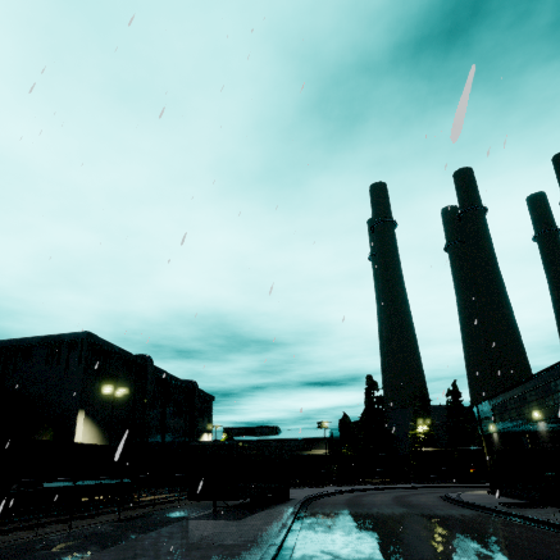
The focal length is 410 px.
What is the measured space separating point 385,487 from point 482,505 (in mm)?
26307

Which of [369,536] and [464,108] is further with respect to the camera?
[369,536]

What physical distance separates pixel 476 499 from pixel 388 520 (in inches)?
586

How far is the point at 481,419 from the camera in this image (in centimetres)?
3911

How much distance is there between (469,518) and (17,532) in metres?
22.2

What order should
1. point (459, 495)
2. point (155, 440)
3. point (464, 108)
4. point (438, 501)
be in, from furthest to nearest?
point (155, 440), point (459, 495), point (438, 501), point (464, 108)

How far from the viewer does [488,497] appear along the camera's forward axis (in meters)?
32.6

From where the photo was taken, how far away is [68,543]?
13296mm

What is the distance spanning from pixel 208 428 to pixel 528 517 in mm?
60532

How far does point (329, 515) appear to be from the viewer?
74.9 ft

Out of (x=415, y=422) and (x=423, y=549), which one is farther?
(x=415, y=422)

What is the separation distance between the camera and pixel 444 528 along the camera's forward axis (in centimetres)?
1815

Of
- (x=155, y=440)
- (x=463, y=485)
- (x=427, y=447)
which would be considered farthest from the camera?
(x=427, y=447)

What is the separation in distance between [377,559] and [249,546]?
394 centimetres

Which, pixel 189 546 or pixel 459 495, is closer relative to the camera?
pixel 189 546

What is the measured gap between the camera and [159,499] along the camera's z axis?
30.2 meters

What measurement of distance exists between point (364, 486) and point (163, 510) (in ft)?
121

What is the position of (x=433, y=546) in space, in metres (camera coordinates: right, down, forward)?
(5.32, 9.52, 13.95)

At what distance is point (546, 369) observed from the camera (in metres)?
26.1

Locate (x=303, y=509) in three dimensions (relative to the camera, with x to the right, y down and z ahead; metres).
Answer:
(1.43, 15.46, 25.66)

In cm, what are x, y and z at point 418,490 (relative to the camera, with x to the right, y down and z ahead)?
(1641, 2601, 4869)

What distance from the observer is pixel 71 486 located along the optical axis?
2297 centimetres

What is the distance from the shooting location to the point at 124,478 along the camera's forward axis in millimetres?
29347
